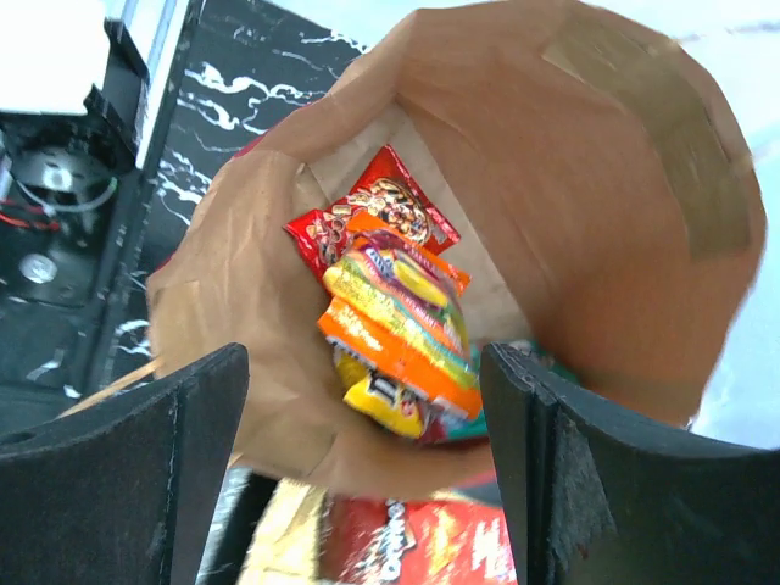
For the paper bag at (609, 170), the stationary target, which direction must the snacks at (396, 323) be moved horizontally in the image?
Right
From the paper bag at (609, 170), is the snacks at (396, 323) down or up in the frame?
Down
